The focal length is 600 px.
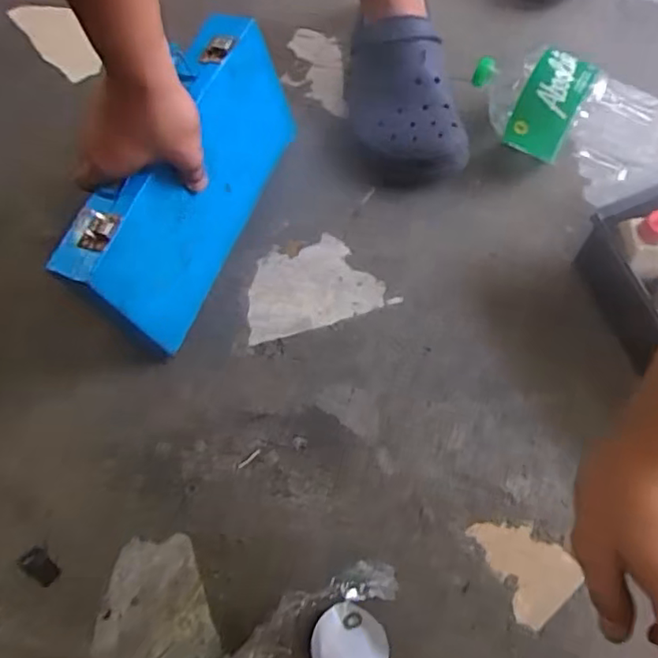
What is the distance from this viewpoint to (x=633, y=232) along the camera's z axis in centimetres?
52.6

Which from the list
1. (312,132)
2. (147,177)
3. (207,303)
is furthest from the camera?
(312,132)

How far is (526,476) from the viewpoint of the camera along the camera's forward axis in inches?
21.79

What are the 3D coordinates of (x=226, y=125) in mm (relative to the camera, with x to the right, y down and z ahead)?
(-99, -198, 593)

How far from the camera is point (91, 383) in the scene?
0.606 m

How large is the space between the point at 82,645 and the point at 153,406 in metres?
0.219

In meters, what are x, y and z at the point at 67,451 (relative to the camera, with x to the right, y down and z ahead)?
(-0.258, 0.122, 0.605)

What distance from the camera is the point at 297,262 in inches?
25.66

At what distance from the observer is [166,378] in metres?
0.609

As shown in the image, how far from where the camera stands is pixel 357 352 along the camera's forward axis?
0.610 m

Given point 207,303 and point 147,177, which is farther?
point 207,303

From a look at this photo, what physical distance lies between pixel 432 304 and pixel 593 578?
0.338 meters

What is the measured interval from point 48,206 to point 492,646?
2.261 ft

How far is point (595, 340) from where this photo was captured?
0.580m

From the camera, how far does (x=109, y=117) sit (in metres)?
0.468

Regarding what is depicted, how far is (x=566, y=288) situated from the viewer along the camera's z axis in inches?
23.69

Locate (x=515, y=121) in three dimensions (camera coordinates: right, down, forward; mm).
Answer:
(196, -217, 619)

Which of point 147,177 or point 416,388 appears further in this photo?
point 416,388

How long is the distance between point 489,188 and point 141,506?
1.607 ft

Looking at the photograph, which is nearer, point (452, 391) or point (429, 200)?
point (452, 391)

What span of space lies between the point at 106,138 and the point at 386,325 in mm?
306

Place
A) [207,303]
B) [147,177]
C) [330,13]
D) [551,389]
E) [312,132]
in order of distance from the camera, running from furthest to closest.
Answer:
[330,13]
[312,132]
[207,303]
[551,389]
[147,177]

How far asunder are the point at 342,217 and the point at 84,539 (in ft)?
1.359
